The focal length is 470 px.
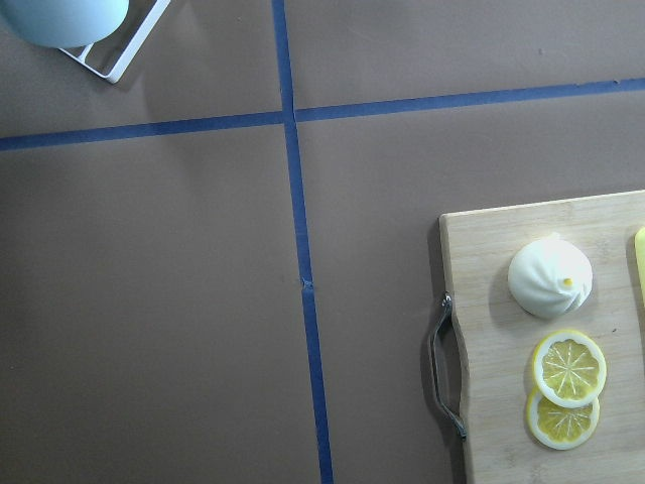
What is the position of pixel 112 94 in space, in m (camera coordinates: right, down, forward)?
(-0.160, -0.115, 0.357)

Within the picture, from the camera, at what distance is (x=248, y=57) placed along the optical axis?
361 millimetres

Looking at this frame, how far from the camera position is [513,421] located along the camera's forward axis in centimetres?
35.6

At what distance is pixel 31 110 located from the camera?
0.354 m

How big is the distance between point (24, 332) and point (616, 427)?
45.9cm

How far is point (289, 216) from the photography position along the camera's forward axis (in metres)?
0.364

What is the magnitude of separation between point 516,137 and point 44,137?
14.33 inches

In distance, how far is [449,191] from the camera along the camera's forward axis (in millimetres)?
368

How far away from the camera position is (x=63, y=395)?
356 mm

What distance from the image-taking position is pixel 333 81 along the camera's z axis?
364 mm

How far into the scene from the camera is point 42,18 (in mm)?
249

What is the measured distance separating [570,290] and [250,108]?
26.7 centimetres

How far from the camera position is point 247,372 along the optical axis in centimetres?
36.3

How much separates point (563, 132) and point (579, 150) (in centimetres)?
1.9

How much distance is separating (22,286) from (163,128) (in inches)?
6.33

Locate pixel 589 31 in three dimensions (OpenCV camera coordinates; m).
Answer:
(0.212, -0.170, 0.372)

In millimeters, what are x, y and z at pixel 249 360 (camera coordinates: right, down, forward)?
(-57, 90, 363)

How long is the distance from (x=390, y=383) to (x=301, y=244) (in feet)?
0.425
